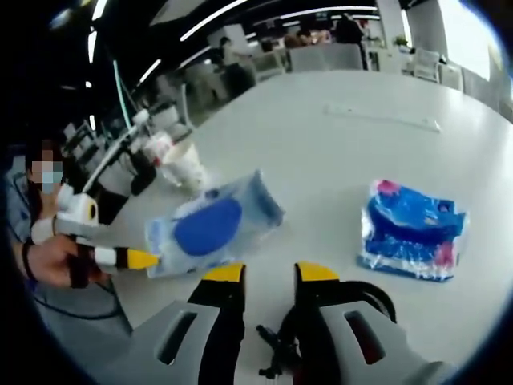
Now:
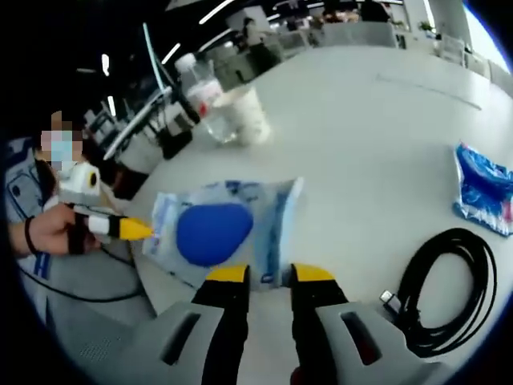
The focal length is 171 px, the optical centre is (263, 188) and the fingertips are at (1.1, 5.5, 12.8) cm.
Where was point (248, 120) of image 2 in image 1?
[189, 174]
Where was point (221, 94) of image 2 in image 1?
[170, 146]
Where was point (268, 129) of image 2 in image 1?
[208, 178]
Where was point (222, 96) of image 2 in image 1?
[171, 149]
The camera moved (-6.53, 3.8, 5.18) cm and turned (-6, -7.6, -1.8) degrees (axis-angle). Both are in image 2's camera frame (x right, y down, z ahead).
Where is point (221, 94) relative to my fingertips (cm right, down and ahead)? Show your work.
Match in image 1: (170, 146)
Lens distortion: too large to triangulate
Estimated depth ≈ 24.2 cm
Right of the camera ≈ -6.9 cm
Down from the camera ≈ -15.4 cm
From the fingertips = (right, down, depth) - fingertips = (-6.9, -15.4, 24.2) - (1.1, 5.5, 12.8) = (-8.0, -20.9, 11.4) cm
Between the fingers? no
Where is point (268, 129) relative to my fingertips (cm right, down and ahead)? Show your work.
Match in image 1: (208, 178)
Lens distortion: too large to triangulate
Estimated depth ≈ 25.5 cm
Right of the camera ≈ 0.8 cm
Down from the camera ≈ -9.2 cm
From the fingertips = (right, down, depth) - fingertips = (0.8, -9.2, 25.5) - (1.1, 5.5, 12.8) = (-0.3, -14.7, 12.7) cm
Between the fingers? no
